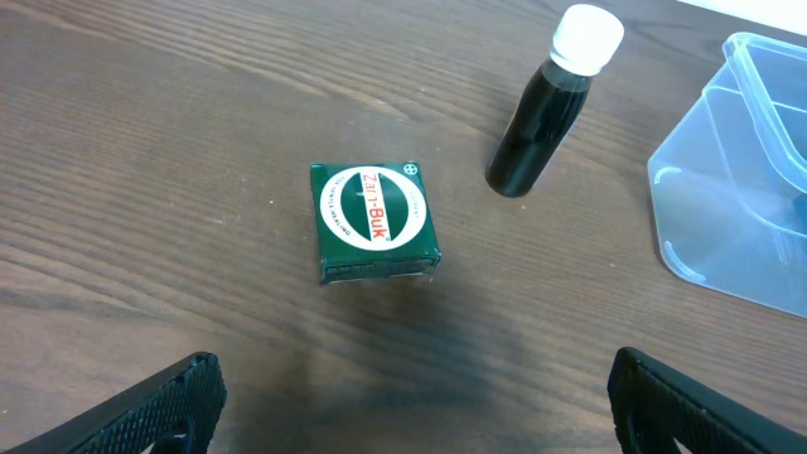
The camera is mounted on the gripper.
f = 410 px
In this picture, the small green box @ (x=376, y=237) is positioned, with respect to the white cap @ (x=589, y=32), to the left.
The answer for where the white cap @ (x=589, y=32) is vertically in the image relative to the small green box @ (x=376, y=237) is up.
